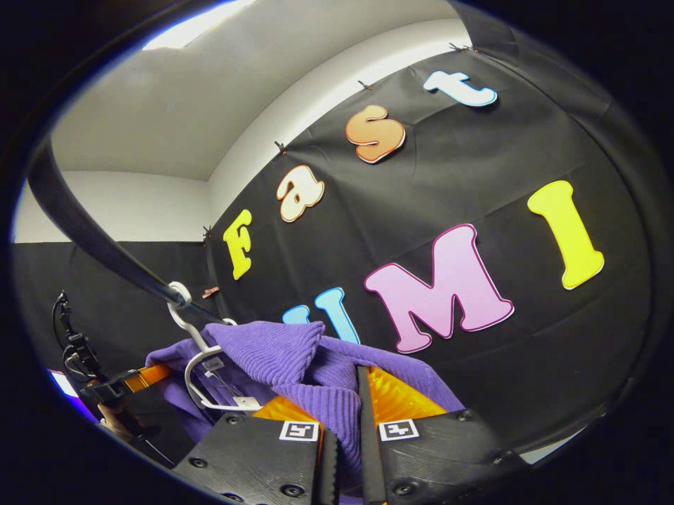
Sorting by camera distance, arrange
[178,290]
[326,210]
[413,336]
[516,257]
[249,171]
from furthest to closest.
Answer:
1. [249,171]
2. [326,210]
3. [413,336]
4. [516,257]
5. [178,290]

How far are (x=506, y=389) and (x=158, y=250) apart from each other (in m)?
1.762

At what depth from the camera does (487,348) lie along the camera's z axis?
1.370ft

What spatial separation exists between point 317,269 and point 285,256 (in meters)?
0.170

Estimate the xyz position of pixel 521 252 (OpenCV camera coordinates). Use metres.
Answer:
(0.432, -0.003, 0.394)

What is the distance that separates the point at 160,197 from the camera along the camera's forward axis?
156.0 centimetres

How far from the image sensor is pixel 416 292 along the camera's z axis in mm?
542

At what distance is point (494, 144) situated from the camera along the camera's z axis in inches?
17.05

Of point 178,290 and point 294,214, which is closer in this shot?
point 178,290

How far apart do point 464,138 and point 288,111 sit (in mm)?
1395

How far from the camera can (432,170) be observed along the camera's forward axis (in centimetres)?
54.4

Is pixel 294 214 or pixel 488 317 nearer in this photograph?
pixel 488 317

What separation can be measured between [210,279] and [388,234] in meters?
1.062

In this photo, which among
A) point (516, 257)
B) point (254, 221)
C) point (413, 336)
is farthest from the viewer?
point (254, 221)

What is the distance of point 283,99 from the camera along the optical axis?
4.592 ft

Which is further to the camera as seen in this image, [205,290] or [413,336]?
[205,290]

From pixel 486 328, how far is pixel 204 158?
8.312ft

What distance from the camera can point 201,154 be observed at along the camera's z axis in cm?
172.3

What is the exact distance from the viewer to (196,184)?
6.318 feet

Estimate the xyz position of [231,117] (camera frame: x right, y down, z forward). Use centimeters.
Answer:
(-94.7, -136.0, 147.7)

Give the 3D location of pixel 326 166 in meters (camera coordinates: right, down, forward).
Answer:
(-0.039, -0.355, 0.762)

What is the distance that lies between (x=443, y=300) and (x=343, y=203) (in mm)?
445

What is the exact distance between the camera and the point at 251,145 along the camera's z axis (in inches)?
61.18
